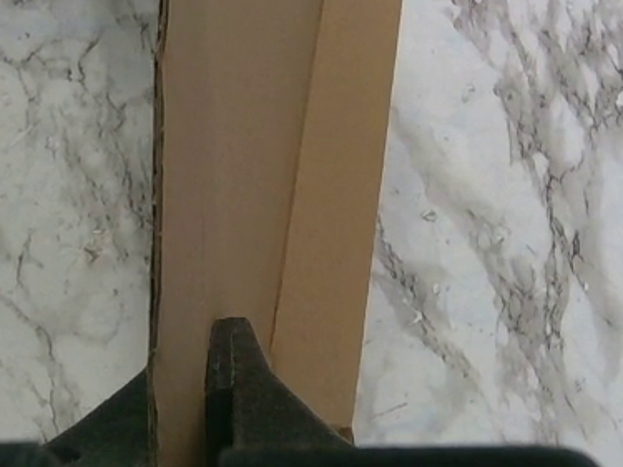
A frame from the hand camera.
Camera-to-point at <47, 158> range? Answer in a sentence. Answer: The estimated depth of the point at <47, 158> from the camera is 33.3 cm.
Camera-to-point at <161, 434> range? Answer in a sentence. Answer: The estimated depth of the point at <161, 434> from the camera is 8.1 cm.
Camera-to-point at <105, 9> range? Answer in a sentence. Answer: The estimated depth of the point at <105, 9> from the camera is 35.2 cm.
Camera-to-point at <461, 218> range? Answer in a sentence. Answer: The estimated depth of the point at <461, 218> from the camera is 38.8 cm.
